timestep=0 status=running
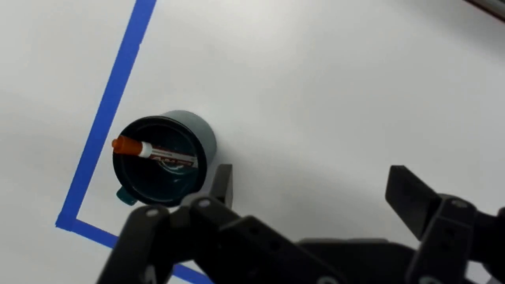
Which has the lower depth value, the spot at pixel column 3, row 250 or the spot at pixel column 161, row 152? spot at pixel column 161, row 152
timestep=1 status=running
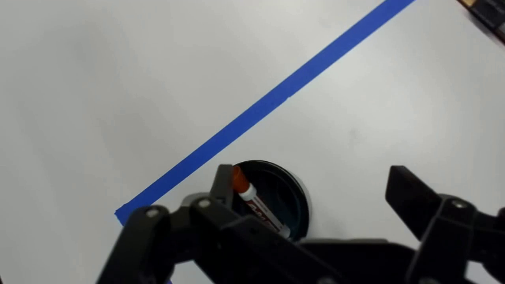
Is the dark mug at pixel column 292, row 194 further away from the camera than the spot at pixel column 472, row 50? No.
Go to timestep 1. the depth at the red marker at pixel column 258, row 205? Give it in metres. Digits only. 0.294
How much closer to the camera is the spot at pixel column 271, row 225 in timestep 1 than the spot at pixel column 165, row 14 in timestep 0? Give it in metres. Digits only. 0.053
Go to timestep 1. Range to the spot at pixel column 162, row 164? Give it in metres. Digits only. 0.409
